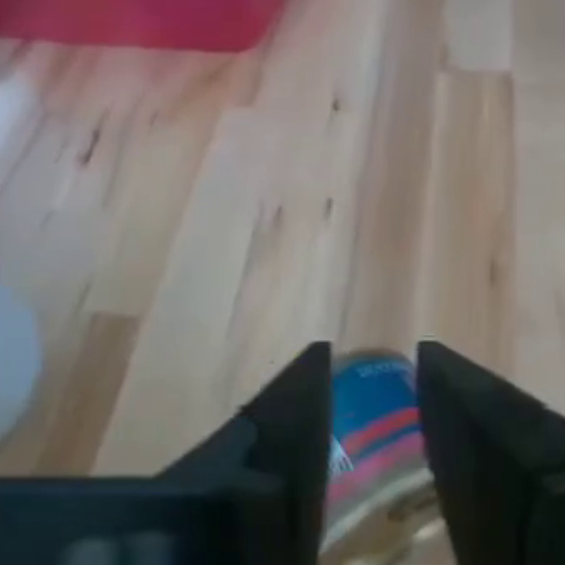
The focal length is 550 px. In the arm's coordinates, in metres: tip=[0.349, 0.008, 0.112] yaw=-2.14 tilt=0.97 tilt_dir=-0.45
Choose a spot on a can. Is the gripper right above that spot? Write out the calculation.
Can: pixel (381, 517)
Going straight down, the gripper lands at: (399, 435)
Error right in the picture ≈ -0.006 m
Error up in the picture ≈ -0.020 m
Picture right, in the arm's axes = (cos(yaw), sin(yaw)) = (cos(-2.14), sin(-2.14)) = (-0.539, -0.842)
Picture up, in the arm's axes = (-sin(yaw), cos(yaw)) = (0.842, -0.539)
Move = error right · picture right + error up · picture up = -0.006 · (-0.539, -0.842) + (-0.020) · (0.842, -0.539) = (-0.014, 0.016) m
Goal = tip + move = (0.349, 0.008) + (-0.014, 0.016) = (0.335, 0.024) m
Distance to move = √((-0.014)² + 0.016²) = 0.021 m
Lined up (within 0.02 m)? 0.021 ≥ 0.02, so no
